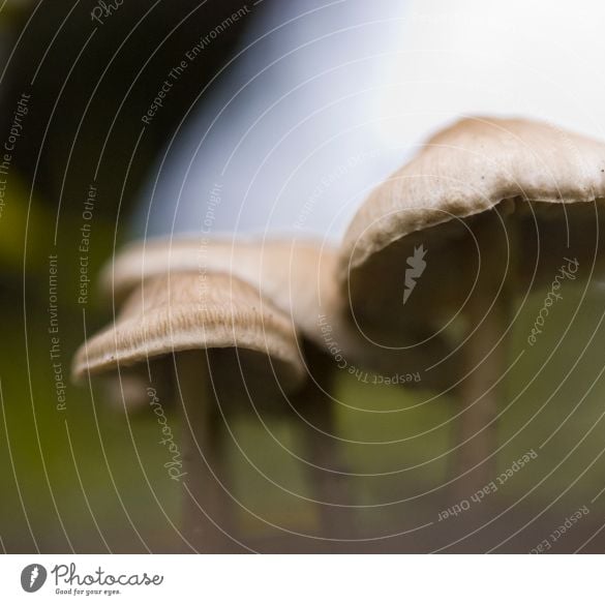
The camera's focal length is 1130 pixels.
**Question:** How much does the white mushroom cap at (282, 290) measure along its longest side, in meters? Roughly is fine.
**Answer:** 0.04 meters

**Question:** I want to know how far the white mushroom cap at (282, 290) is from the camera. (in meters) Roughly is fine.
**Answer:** 0.14 meters

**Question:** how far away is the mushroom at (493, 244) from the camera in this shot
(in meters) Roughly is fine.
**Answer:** 0.14 meters

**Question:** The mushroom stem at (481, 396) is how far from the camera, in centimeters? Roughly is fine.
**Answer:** 14 centimeters

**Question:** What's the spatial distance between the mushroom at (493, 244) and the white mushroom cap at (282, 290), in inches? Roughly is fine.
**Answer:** 1 inch

